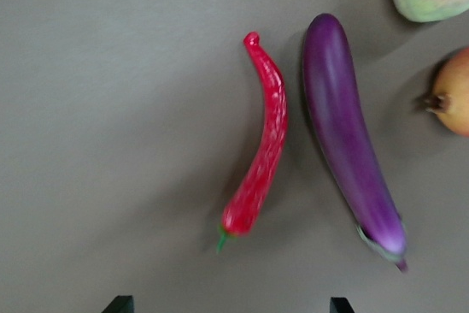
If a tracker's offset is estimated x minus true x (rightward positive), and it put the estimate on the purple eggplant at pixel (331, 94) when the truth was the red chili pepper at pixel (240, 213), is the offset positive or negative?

positive

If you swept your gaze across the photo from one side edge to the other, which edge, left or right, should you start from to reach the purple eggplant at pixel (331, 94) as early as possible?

right

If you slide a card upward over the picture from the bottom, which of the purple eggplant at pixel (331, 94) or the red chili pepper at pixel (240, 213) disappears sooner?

the red chili pepper

